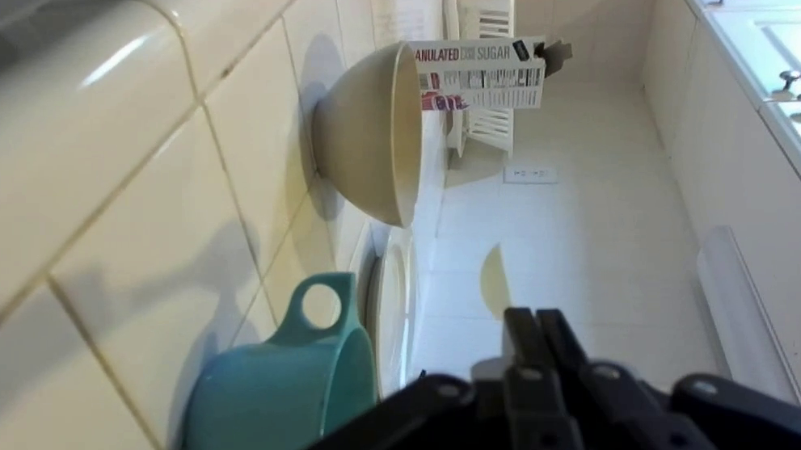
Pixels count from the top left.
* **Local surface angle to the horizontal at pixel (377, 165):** 70 deg
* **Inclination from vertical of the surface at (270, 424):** 13 deg
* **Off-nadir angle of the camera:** 80 deg
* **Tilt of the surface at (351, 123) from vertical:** 28 deg
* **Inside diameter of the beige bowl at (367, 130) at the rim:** 117 millimetres
